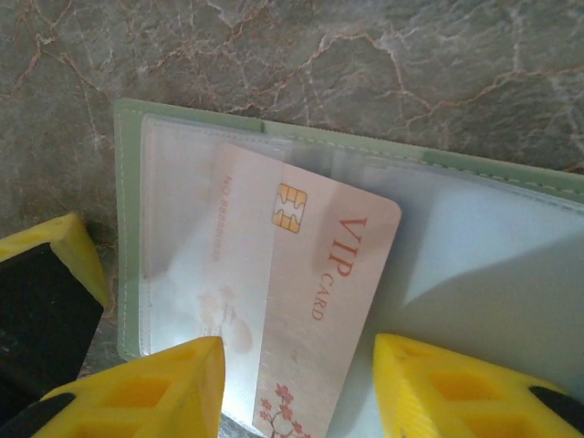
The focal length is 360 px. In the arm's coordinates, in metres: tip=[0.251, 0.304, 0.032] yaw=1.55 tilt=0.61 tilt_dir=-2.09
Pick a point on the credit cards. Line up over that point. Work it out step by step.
Credit cards: at (319, 274)
Where the gripper would land: (311, 337)
Error right in the picture ≈ 0.003 m
Error up in the picture ≈ 0.019 m
Picture right, in the arm's axes = (cos(yaw), sin(yaw)) = (cos(1.55), sin(1.55)) = (0.021, 1.000)
Picture up, in the arm's axes = (-sin(yaw), cos(yaw)) = (-1.000, 0.021)
Move = error right × picture right + error up × picture up = 0.003 × (0.021, 1.000) + 0.019 × (-1.000, 0.021) = (-0.019, 0.003) m
Target = tip + move = (0.251, 0.304) + (-0.019, 0.003) = (0.232, 0.307) m
Length of the move = √((-0.019)² + 0.003²) = 0.019 m
Lined up already (within 0.02 m)? 0.019 < 0.02, so yes
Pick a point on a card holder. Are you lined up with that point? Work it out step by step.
Card holder: at (128, 195)
Where the gripper would land: (311, 337)
Error right in the picture ≈ -0.083 m
Error up in the picture ≈ 0.034 m
Picture right, in the arm's axes = (cos(yaw), sin(yaw)) = (cos(1.55), sin(1.55)) = (0.021, 1.000)
Picture up, in the arm's axes = (-sin(yaw), cos(yaw)) = (-1.000, 0.021)
Move = error right × picture right + error up × picture up = -0.083 × (0.021, 1.000) + 0.034 × (-1.000, 0.021) = (-0.036, -0.082) m
Target = tip + move = (0.251, 0.304) + (-0.036, -0.082) = (0.215, 0.222) m
Length of the move = √((-0.036)² + (-0.082)²) = 0.090 m
Lined up (within 0.02 m)? 0.090 ≥ 0.02, so no
